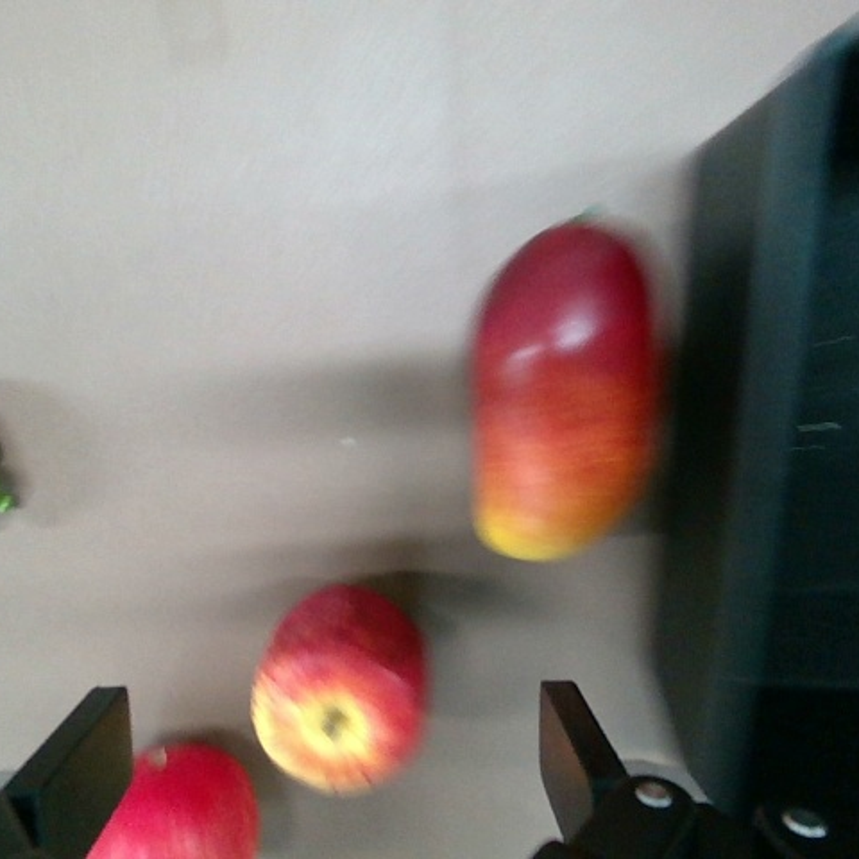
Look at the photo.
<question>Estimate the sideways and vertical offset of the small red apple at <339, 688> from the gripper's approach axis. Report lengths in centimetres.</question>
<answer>Go 0.6 cm left and 3.5 cm down.</answer>
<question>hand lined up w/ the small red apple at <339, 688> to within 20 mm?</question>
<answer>No.</answer>
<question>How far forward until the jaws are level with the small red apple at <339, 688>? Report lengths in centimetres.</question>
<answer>Close to 8.1 cm.</answer>
